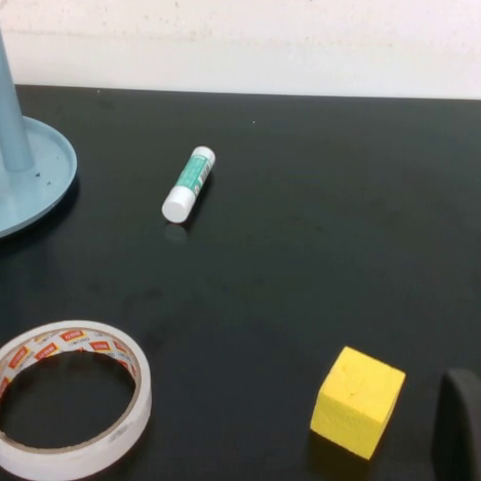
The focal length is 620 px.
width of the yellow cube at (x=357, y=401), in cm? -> About 3.6 centimeters
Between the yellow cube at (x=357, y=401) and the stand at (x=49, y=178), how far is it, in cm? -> About 31.2 centimeters
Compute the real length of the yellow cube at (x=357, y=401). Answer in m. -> About 0.051 meters
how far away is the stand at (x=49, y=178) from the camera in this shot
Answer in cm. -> About 50.5 centimeters
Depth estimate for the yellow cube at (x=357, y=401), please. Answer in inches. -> About 12.5 inches
